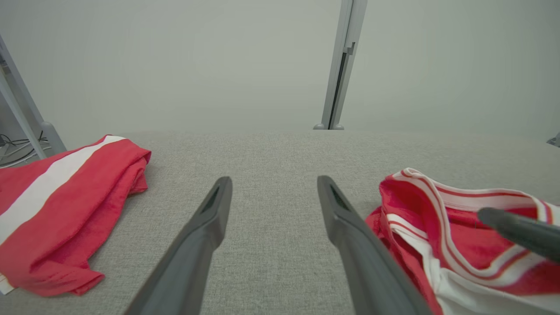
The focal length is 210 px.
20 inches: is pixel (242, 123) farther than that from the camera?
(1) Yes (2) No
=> 1
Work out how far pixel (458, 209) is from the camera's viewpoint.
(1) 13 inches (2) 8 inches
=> 2
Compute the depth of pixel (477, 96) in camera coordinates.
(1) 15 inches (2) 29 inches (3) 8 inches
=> 2
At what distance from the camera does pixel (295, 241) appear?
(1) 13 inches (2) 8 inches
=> 2
